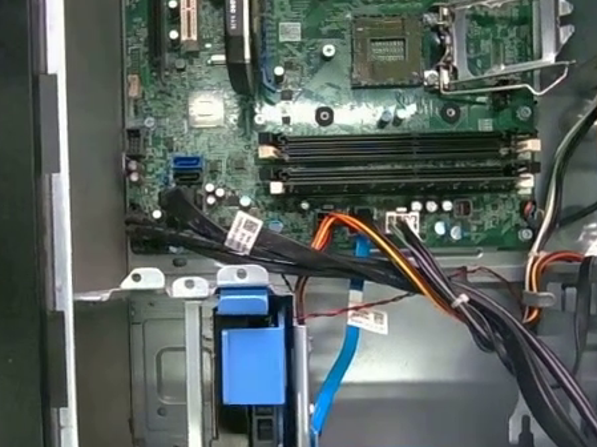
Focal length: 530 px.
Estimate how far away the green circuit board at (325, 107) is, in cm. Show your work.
Actual span: about 24.3 cm
Edge pixels: (128, 107), (533, 107)
Span in the image = 533 - 128 = 405 px
Distance from the camera = focal length * actual span / span in the image = 530 * 24.3 / 405 = 31.8 cm
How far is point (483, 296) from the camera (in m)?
0.267
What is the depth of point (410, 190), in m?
0.310
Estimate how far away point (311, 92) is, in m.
0.317
